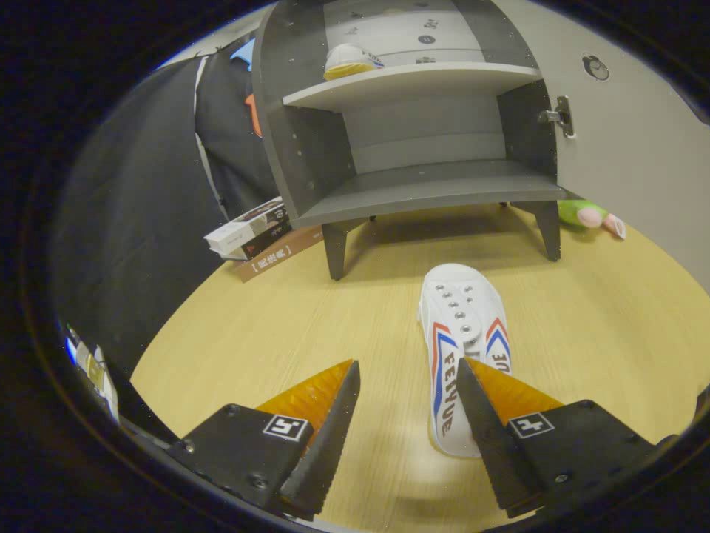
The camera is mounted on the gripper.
Along the camera's viewing axis, the pale wood floor at (276, 326) is 32.9 centimeters out.
The camera sees the spot at (435, 231) at a depth of 45.2 centimeters.
Measured in 3D, the distance from the pale wood floor at (276, 326) to the spot at (364, 403) is 19.1 centimeters.
The direct distance between the spot at (435, 231) and the spot at (271, 253) works out to 35.0 centimeters.
Seen from the camera, the spot at (364, 403) lies at a depth of 18.8 centimeters.
